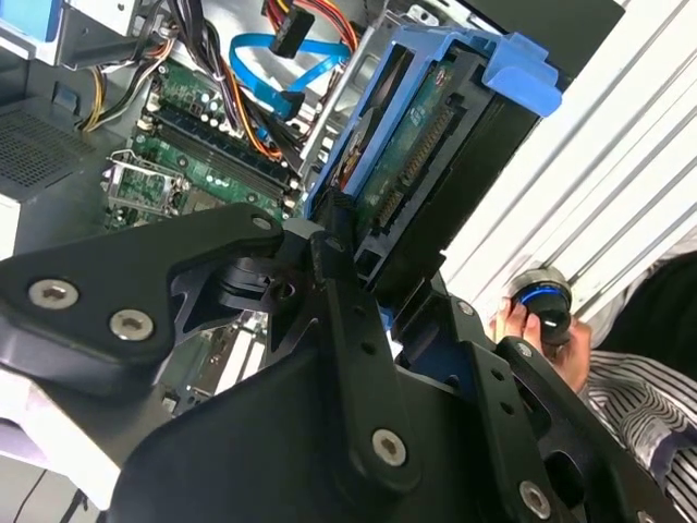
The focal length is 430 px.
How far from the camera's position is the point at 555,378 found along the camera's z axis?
0.11m

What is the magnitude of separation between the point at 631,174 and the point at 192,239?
461mm

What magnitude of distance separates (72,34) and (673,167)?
50.6 centimetres

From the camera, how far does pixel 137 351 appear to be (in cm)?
6.4

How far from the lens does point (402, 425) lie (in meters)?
0.07

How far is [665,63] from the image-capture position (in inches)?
14.55

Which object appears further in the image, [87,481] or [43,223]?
[43,223]

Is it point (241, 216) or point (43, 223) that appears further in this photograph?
point (43, 223)

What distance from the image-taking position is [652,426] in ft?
2.21

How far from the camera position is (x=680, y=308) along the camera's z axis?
704mm

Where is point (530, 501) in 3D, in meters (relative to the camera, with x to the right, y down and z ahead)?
(0.028, 0.037, 0.065)

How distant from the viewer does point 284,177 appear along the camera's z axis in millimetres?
407

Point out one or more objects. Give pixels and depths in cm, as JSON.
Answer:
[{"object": "disk", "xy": [419, 142], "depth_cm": 12.2}]

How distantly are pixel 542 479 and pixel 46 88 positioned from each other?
0.50 m

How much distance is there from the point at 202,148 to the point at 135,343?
0.38 m

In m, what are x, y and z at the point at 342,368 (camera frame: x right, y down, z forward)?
(-0.001, 0.018, 0.073)

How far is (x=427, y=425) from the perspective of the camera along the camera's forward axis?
0.258ft

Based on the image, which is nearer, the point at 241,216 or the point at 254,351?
the point at 241,216
